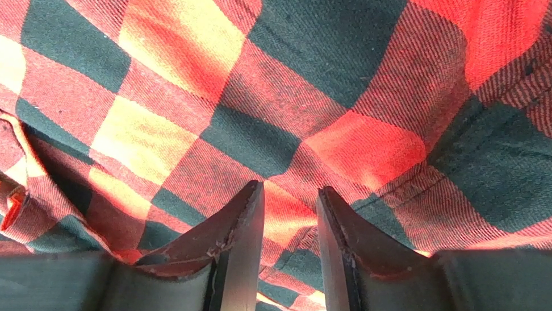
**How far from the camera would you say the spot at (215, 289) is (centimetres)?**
6.4 centimetres.

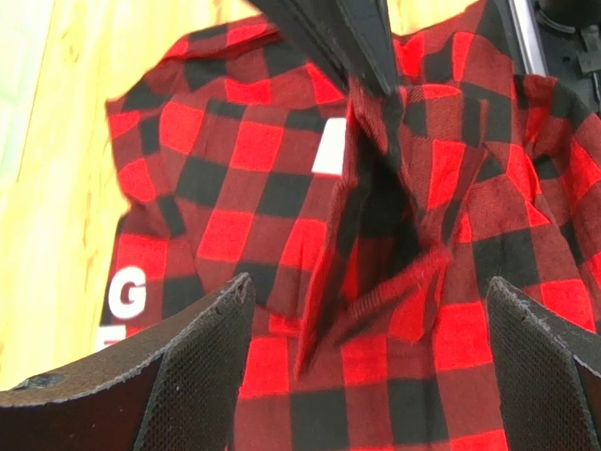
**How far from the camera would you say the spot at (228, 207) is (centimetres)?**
41.7 centimetres.

